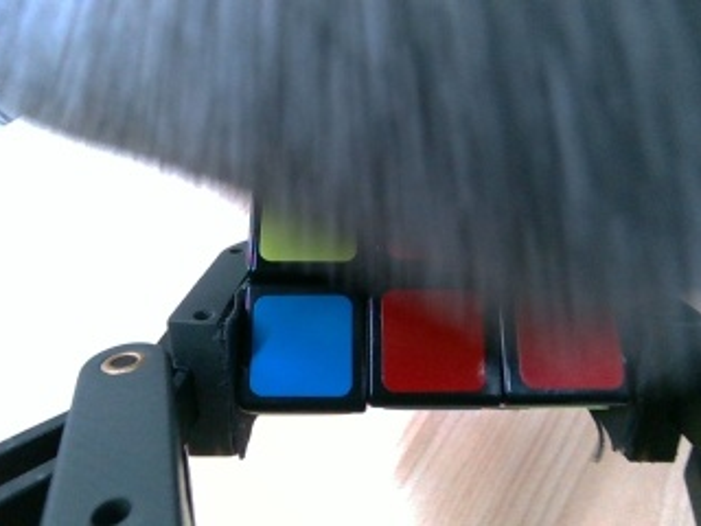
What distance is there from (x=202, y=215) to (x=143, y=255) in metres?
0.037

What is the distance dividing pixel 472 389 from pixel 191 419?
0.044m

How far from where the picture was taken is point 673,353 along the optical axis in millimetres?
73

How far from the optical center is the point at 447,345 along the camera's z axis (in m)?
0.076

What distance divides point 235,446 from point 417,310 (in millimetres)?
37

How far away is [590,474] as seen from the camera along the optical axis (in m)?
0.148

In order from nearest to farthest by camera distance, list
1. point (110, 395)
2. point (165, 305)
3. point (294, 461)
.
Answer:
1. point (110, 395)
2. point (294, 461)
3. point (165, 305)

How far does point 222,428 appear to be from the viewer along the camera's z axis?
0.077 metres

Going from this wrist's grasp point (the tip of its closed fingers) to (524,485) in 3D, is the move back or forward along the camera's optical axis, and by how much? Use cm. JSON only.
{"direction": "forward", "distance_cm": 3.9}

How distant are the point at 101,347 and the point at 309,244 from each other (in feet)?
0.623

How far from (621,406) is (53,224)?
1.042 ft

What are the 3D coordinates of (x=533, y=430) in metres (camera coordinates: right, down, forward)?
(0.062, 0.057, 0.159)

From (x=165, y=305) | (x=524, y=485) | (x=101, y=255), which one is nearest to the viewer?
(x=524, y=485)

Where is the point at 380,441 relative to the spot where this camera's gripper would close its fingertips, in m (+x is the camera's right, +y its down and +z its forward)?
(-0.002, 0.062, 0.059)

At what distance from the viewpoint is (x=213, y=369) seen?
7.4 cm

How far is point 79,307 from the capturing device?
9.69 inches

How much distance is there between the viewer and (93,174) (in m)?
0.317

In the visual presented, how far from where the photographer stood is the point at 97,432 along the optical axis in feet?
0.188

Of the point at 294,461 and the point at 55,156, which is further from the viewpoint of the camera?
the point at 55,156

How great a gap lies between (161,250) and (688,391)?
0.793ft

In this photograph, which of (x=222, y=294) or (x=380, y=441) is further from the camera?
(x=380, y=441)

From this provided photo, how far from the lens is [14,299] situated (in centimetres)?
26.3

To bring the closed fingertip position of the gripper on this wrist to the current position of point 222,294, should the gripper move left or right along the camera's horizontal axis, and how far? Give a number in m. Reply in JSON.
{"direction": "left", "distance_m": 0.035}

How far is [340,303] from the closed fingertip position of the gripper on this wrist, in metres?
0.036

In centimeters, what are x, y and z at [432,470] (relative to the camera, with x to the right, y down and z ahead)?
(2.8, 7.0, 16.0)

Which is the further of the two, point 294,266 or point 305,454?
point 305,454

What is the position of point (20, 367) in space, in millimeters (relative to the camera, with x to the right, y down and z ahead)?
(-159, 50, 232)
